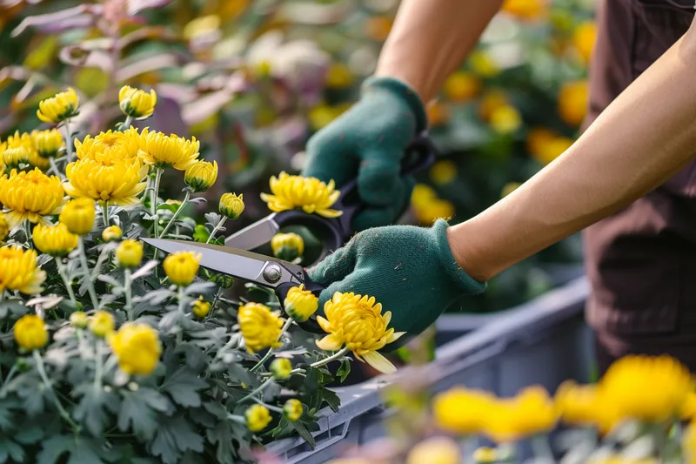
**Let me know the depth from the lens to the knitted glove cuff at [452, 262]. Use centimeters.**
119.1 cm

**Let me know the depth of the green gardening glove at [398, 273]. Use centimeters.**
119.7 cm

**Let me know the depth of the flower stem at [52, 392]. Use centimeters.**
100.1 cm

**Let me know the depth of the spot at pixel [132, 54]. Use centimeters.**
185.5 cm

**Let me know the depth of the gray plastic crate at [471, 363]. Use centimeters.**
164.3 cm

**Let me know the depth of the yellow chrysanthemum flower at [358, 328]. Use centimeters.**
108.2 cm

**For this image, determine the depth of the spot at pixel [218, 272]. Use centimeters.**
115.5 cm

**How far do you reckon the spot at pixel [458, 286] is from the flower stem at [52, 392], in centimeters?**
40.9 cm

